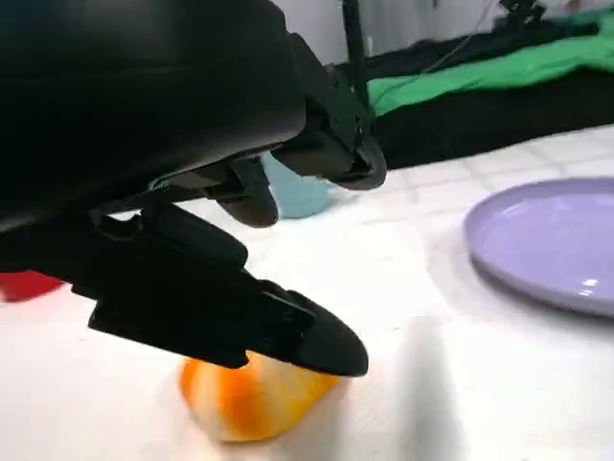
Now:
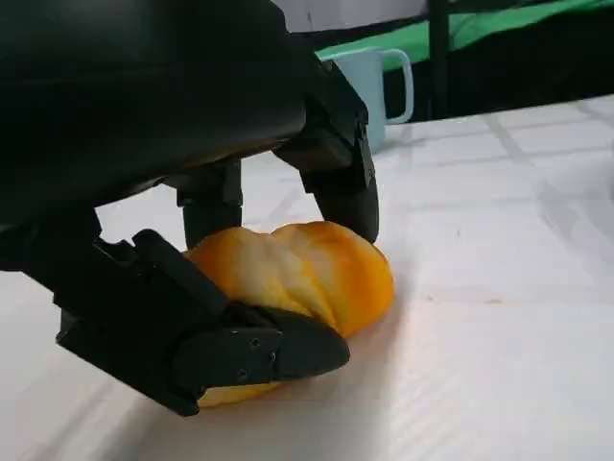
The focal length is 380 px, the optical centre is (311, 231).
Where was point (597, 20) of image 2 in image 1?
[474, 99]
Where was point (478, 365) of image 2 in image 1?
[381, 365]
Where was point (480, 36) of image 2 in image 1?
[395, 107]
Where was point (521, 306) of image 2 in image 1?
[406, 330]
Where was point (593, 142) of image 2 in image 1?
[467, 202]
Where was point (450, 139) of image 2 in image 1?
[376, 195]
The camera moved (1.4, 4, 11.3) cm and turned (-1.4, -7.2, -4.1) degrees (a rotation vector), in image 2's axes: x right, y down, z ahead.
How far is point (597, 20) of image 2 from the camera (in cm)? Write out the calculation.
Match in image 1: (474, 99)
Lens distortion: small
With the camera's turn undone = (474, 99) rotated by (1.4, 7.2, 4.1) degrees = (546, 94)
Parallax in y = 94 − 20 = 74 px
Pixels from centre = 94 − 231 = -137 px
Depth = (focal length × move down − pixels from centre × move ahead) / parallax = (380 × 4 − (-137) × 11.3) / 74 = (1520 − (-1548.1)) / 74 = 3068.1 / 74 = 41.5 cm
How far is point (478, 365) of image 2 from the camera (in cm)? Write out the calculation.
Match in image 1: (381, 365)
Lens distortion: small
With the camera's turn undone = (381, 365) rotated by (1.4, 7.2, 4.1) degrees = (421, 365)
Parallax in x = 421 − 478 = -57 px
Pixels from centre = 421 − 311 = 110 px
Depth = (focal length × move right − pixels from centre × move ahead) / parallax = (380 × 1.4 − 110 × 11.3) / (-57) = (532 − 1243) / (-57) = -711 / (-57) = 12.5 cm
